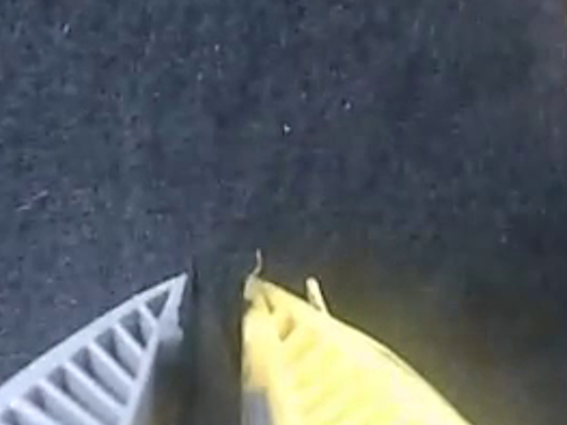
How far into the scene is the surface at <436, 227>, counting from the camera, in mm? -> Depth: 149 mm.
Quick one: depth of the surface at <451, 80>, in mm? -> 150 mm from the camera.
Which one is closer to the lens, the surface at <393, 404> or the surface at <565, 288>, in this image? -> The closer one is the surface at <393, 404>.
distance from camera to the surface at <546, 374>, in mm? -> Looks like 146 mm.
